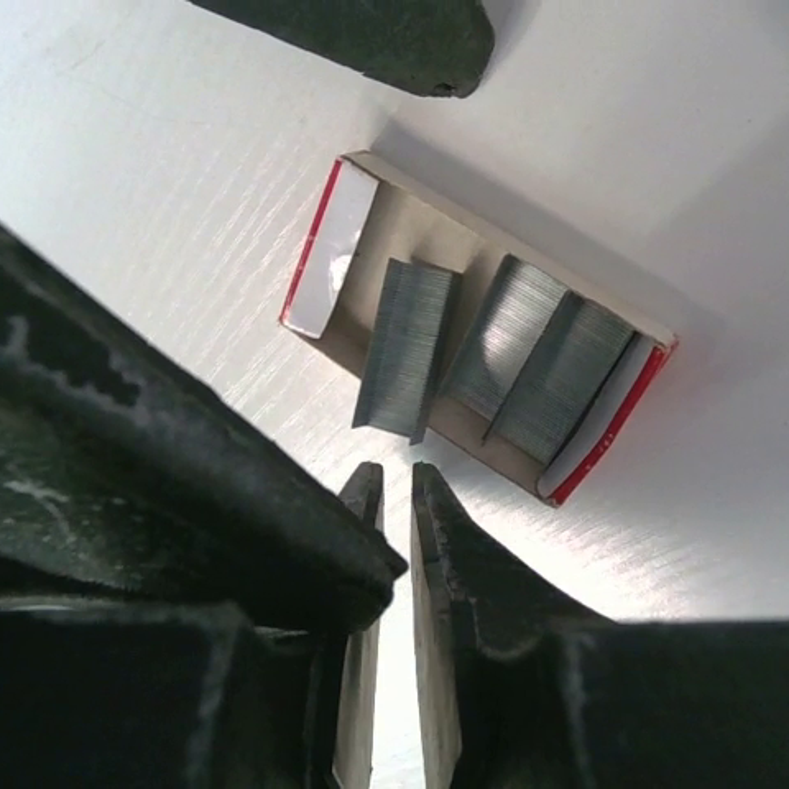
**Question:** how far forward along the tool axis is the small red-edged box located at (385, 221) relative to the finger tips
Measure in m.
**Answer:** 0.030 metres

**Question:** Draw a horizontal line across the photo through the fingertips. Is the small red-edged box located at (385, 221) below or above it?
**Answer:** Above

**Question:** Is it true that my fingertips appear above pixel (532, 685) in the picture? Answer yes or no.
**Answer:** Yes

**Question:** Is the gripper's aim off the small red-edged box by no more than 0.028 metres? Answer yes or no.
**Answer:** No

